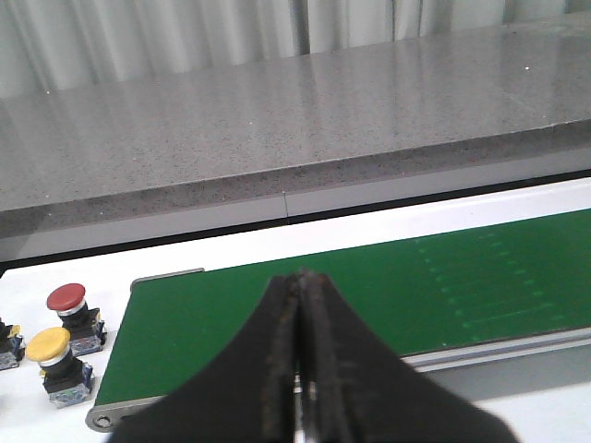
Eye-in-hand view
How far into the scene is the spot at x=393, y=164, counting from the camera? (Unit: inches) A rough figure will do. Somewhere near 25 inches.
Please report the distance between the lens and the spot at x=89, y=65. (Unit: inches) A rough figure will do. About 45 inches from the camera.
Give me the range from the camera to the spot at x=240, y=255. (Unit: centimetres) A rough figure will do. 62 centimetres.
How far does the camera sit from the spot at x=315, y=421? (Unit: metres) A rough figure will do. The depth is 0.08 metres.
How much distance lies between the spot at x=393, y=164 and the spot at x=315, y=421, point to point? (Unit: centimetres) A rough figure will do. Roughly 58 centimetres in a straight line.
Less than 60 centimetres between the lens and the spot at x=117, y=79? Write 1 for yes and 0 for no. 0
